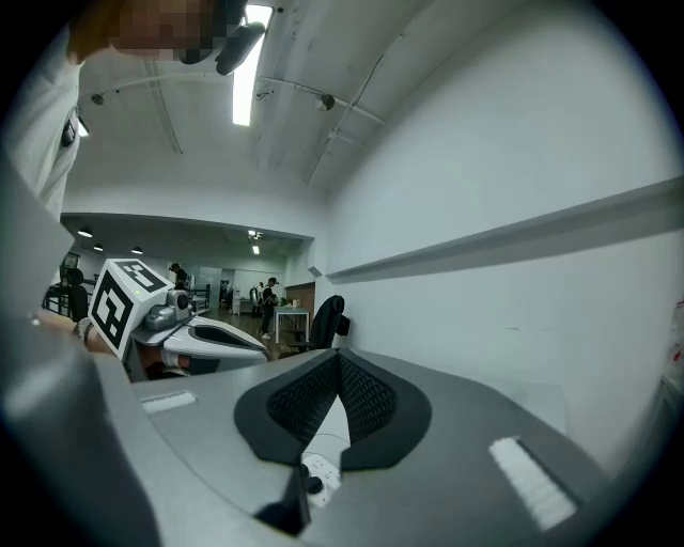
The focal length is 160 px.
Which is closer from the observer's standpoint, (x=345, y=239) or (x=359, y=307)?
(x=359, y=307)

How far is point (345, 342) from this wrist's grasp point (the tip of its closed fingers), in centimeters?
218.9

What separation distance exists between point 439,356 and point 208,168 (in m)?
4.08

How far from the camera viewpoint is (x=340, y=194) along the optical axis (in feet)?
8.34

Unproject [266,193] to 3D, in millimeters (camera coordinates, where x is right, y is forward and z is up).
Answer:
(-1369, 2586, 1377)

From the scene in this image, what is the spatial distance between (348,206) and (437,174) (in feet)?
4.61

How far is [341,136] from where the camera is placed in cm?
168.7

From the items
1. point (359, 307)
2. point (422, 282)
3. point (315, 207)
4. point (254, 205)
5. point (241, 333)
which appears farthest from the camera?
point (315, 207)

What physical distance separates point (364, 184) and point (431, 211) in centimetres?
112.4

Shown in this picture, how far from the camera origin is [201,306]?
493.2 centimetres

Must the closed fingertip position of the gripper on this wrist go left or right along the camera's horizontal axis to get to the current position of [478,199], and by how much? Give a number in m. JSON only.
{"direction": "right", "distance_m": 0.759}

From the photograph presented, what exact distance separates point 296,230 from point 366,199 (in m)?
1.47

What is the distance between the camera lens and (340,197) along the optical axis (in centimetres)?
253.1

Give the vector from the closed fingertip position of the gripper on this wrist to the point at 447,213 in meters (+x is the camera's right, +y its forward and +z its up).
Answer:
(0.664, 0.766, 0.410)

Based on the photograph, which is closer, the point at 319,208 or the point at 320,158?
the point at 320,158

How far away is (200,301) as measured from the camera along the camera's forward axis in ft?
16.04

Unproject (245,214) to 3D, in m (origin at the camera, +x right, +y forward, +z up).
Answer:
(-1.625, 2.368, 0.934)

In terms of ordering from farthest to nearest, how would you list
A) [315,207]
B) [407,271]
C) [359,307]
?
[315,207] > [359,307] > [407,271]

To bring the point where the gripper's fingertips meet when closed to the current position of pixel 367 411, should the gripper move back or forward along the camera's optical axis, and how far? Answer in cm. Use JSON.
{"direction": "back", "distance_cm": 3.8}

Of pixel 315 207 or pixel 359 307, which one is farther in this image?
pixel 315 207

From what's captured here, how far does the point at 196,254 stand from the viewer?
4650 mm

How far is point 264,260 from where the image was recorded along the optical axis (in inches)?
226.98

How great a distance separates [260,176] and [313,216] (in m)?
1.28

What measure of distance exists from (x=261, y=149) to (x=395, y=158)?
224.1 cm

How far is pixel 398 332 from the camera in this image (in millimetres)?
1308

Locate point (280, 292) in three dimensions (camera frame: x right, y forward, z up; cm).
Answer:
(-230.3, 571.4, -82.8)

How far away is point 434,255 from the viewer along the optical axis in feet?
3.63
